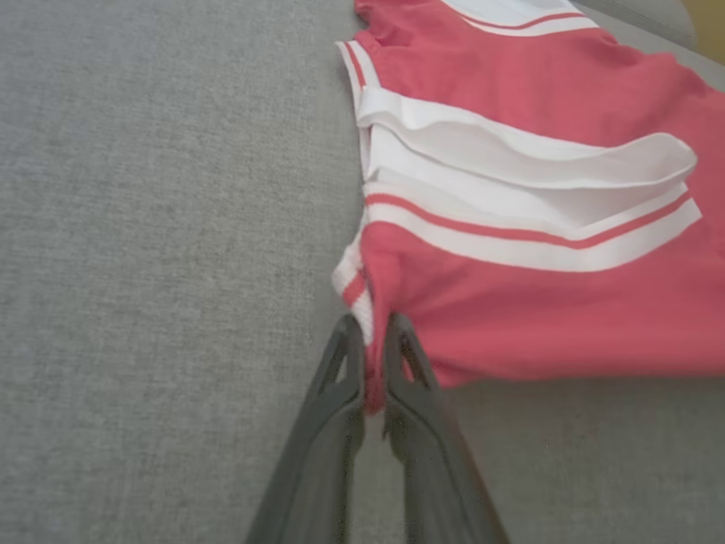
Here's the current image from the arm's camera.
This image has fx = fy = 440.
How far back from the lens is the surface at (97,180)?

Approximately 0.139 metres

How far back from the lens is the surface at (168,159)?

Approximately 0.149 metres

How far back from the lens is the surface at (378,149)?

Approximately 0.166 metres

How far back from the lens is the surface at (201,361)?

Approximately 0.123 metres

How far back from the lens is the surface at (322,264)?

Approximately 0.147 metres

